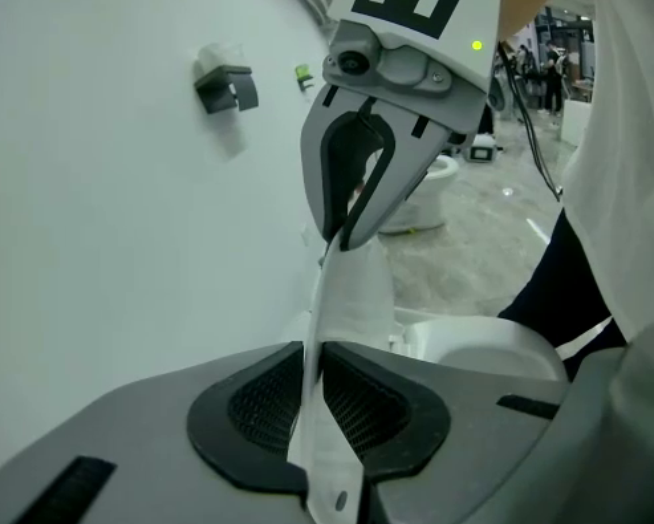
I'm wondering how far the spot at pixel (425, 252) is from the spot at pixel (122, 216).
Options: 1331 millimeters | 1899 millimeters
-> 1331 millimeters
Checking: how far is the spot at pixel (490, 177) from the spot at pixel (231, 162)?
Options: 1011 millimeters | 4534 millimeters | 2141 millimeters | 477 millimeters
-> 2141 millimeters
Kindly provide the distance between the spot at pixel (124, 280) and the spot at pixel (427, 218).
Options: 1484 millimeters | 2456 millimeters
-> 1484 millimeters
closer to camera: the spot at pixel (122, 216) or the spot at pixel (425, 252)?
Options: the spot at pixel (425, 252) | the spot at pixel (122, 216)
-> the spot at pixel (122, 216)
